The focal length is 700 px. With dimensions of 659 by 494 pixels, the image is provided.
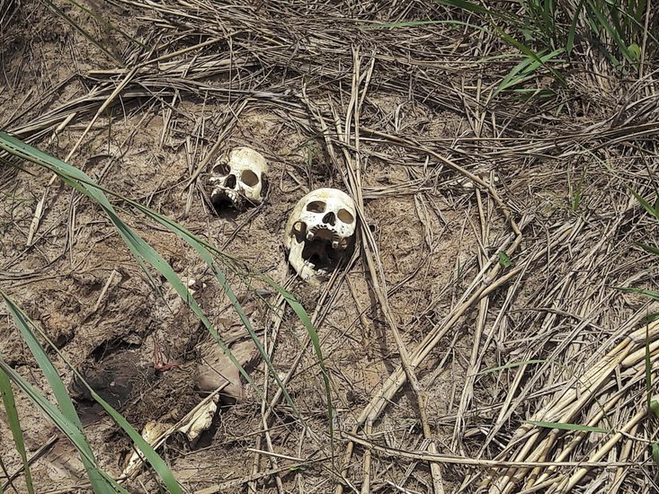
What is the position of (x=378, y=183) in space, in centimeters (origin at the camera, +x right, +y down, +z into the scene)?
(19, -25, 277)

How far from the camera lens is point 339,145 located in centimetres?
282

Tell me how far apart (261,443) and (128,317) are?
67 cm

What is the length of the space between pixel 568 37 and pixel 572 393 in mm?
1560

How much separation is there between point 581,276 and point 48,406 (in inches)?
67.0

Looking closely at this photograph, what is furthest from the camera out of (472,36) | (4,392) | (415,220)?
(472,36)

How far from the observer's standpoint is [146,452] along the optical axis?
1.32m

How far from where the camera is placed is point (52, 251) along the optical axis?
103 inches

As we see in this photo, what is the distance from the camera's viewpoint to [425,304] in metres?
2.45

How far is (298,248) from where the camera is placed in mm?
2570

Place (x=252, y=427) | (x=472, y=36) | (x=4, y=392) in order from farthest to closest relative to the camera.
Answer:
(x=472, y=36) > (x=252, y=427) > (x=4, y=392)

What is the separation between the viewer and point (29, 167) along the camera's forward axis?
112 inches

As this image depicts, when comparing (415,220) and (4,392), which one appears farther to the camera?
(415,220)

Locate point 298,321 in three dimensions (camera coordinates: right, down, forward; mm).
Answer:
(-109, 269, 2493)

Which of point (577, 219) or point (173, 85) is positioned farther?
point (173, 85)

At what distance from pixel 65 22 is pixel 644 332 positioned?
2666 millimetres

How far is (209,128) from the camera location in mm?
2926

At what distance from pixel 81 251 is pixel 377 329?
1138 mm

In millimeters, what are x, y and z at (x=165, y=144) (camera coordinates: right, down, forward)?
(-675, -425, 2889)

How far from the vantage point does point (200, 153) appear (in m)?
2.86

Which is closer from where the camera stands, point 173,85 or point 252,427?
point 252,427

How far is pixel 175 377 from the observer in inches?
90.4

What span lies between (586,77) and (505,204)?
29.5 inches
